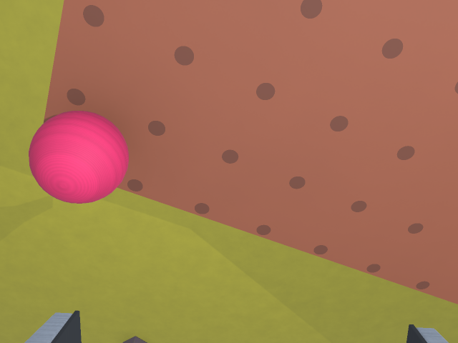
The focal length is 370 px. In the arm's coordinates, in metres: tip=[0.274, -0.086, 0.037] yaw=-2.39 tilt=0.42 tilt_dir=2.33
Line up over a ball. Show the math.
Ball: at (78, 156)
Spot straight below the gripper: (242, 161)
Gap right in the picture ≈ -0.068 m
Gap up in the picture ≈ 0.027 m
Picture right, in the arm's axes = (cos(yaw), sin(yaw)) = (cos(-2.39), sin(-2.39)) = (-0.731, -0.683)
Picture up, in the arm's axes = (-sin(yaw), cos(yaw)) = (0.683, -0.731)
Move = gap right * picture right + gap up * picture up = -0.068 * (-0.731, -0.683) + 0.027 * (0.683, -0.731) = (0.068, 0.027) m
New position = tip + move = (0.274, -0.086) + (0.068, 0.027) = (0.342, -0.059) m
Length of the move = sqrt(0.068^2 + 0.027^2) = 0.073 m
Lined up to begin with (within 0.02 m)? 0.073 >= 0.02, so no
